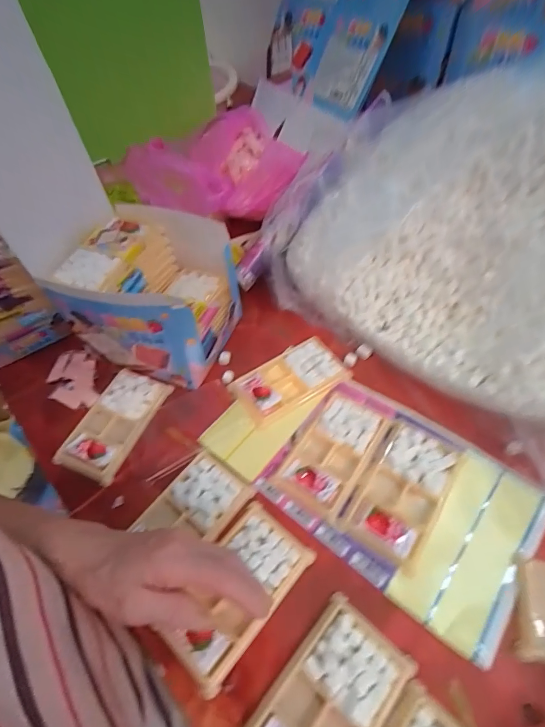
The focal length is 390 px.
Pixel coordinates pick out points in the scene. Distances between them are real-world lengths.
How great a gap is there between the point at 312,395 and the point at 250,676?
0.280 meters

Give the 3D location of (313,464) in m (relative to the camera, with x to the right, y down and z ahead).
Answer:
(0.044, 0.110, 0.422)

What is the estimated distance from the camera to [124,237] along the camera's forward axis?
18.32 inches

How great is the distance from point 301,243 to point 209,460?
1.047 feet

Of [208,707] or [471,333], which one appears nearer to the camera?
[208,707]

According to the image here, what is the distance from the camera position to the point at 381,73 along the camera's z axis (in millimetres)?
610

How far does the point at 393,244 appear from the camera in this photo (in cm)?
53.8

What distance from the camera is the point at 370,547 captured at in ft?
1.216

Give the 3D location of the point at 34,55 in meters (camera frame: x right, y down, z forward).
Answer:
(-0.233, -0.302, 0.380)

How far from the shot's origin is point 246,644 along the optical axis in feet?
1.090

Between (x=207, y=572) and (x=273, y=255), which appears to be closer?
(x=207, y=572)

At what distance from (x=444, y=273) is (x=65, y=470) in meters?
0.541

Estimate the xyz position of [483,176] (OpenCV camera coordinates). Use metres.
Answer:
(0.272, -0.242, 0.501)

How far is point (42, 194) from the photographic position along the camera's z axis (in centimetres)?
55.5

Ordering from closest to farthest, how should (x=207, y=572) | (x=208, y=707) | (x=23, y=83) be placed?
(x=207, y=572) → (x=208, y=707) → (x=23, y=83)

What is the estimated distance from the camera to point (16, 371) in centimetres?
53.9

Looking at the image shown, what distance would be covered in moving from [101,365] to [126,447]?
0.143 m

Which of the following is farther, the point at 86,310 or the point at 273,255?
the point at 273,255

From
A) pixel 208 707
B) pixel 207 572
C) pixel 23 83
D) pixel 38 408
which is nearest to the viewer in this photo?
pixel 207 572

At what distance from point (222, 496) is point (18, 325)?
0.376 m

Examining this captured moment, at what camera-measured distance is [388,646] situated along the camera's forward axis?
12.81 inches

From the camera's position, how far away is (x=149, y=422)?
18.44 inches

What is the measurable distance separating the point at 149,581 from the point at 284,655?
0.157 m
